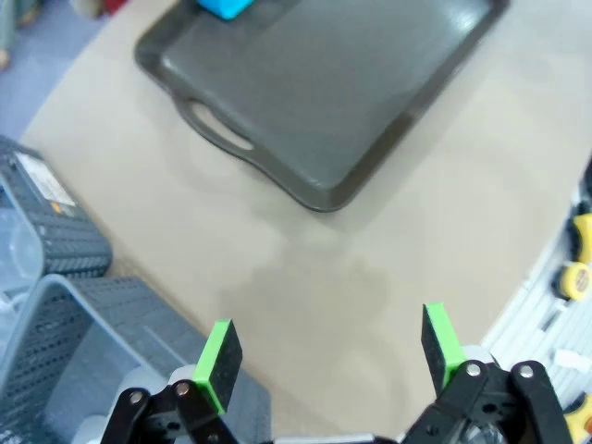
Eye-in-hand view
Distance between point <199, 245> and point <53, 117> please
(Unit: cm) 26.3 cm
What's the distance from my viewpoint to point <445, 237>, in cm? 32.0 cm
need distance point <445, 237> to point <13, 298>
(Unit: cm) 52.2 cm
